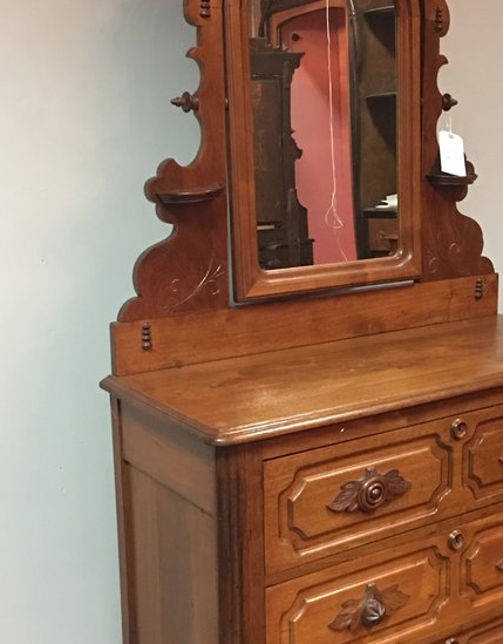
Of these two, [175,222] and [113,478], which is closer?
[175,222]

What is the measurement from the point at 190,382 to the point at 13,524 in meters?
0.55

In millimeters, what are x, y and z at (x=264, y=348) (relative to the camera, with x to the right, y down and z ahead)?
(24, 50, 1848)

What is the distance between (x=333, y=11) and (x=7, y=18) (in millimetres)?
585

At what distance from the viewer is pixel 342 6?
1.86 m

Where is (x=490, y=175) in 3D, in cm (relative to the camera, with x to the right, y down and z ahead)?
(59, -36, 245)

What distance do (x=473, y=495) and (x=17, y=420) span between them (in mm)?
870

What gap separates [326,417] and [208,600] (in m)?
0.34

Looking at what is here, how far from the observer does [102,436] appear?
203 centimetres

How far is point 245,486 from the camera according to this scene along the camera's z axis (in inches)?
57.5

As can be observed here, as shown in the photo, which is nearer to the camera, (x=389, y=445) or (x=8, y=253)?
(x=389, y=445)

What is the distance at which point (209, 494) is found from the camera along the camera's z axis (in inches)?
58.9

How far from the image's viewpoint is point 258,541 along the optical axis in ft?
4.88

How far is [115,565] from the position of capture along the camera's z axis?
2093mm

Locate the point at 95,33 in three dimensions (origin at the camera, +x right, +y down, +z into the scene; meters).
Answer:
(-0.29, -0.54, 1.90)

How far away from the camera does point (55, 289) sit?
194cm

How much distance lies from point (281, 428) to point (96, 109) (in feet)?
2.64

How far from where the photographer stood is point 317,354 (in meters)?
1.84

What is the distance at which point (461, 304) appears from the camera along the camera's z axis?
6.91 feet

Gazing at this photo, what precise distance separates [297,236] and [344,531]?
0.57 m

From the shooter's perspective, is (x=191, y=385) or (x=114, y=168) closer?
(x=191, y=385)
